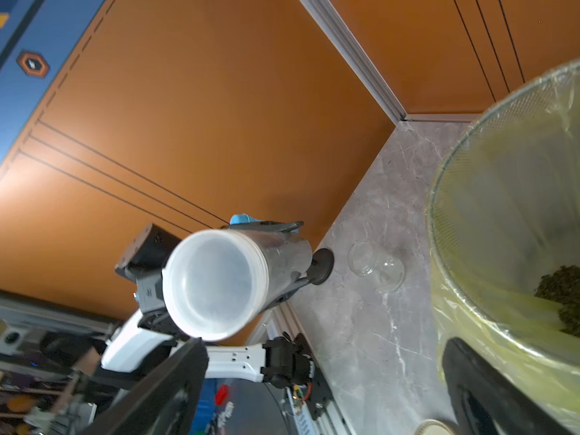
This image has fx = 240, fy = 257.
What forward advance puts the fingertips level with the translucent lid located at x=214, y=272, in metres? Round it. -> 0.04 metres
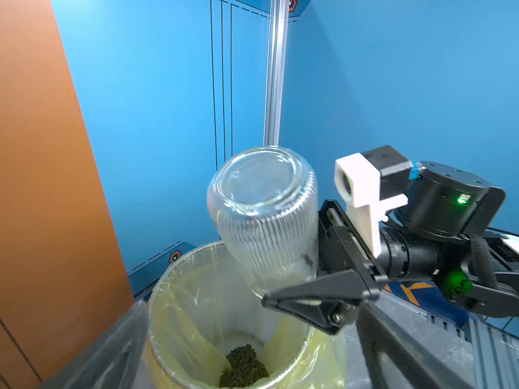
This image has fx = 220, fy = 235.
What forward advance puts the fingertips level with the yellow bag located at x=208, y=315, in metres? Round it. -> 0.23 metres
